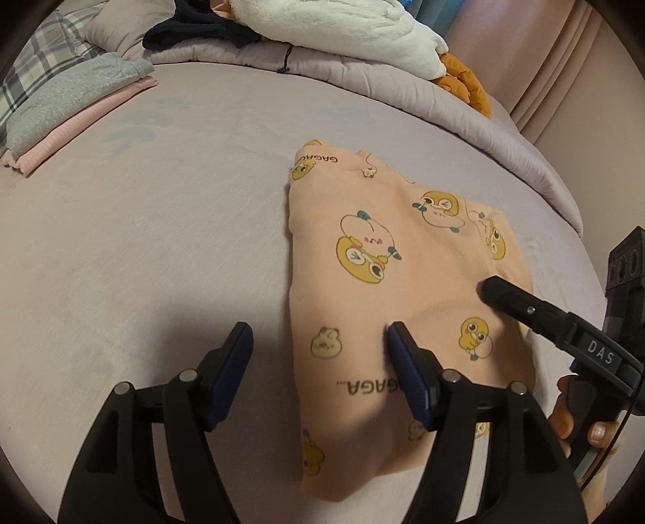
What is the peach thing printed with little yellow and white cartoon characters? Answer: It looks like a folded piece of fabric, possibly a garment.
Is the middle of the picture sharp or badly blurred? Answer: Fairly sharp
I'm checking: the small peach garment near <403, 274> further than 8 in from the camera? Format: JSON Answer: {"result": false}
From the camera, how far is the lilac bed sheet near <161, 242>? (in inches) Format: JSON Answer: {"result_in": 4.8}
Camera distance of the rolled lilac duvet near <363, 80>? (in inches) Format: JSON Answer: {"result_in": 13.9}
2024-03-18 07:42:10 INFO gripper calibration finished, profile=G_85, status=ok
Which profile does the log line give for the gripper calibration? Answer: G_85
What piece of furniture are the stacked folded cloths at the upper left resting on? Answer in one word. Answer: Bed
How much extra distance from the camera does point <207, 86> have compared with point <312, 220>? (in inches) Format: JSON Answer: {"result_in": 4.7}
